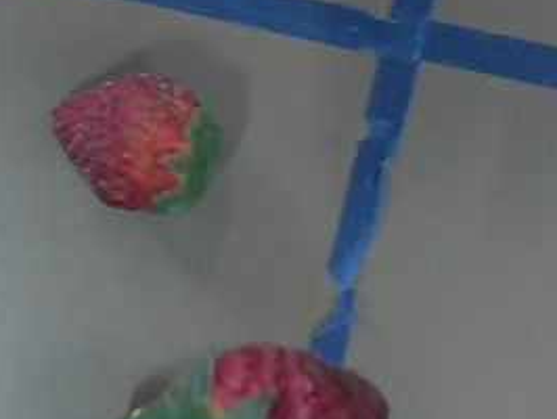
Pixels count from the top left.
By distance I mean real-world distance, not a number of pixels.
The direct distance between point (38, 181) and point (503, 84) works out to 0.115 metres.
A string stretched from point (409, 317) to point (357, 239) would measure 0.024 metres.
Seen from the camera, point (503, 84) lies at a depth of 0.238 metres.
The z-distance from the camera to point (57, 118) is 0.219 metres.
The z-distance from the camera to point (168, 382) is 0.248 metres.
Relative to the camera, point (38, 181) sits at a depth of 0.233 metres.
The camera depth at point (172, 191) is 0.210 metres.
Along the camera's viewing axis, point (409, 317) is 0.249 metres out.
